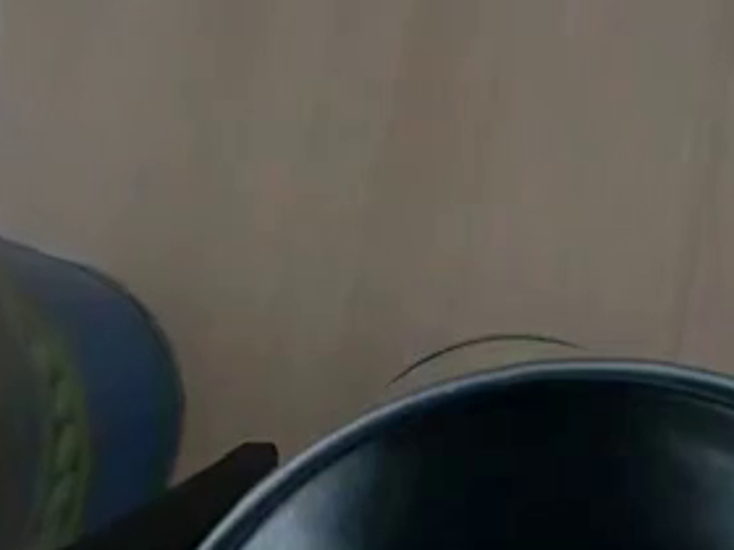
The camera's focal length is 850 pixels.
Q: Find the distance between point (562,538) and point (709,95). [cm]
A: Estimated: 14.4 cm.
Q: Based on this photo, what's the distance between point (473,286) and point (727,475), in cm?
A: I get 12.2 cm.
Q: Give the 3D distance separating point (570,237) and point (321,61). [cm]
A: ~7.0 cm
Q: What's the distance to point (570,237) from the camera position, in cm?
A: Estimated at 18.6 cm.
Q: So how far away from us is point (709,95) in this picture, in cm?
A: Roughly 18.4 cm.
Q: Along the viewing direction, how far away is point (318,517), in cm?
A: Roughly 7.2 cm from the viewpoint.
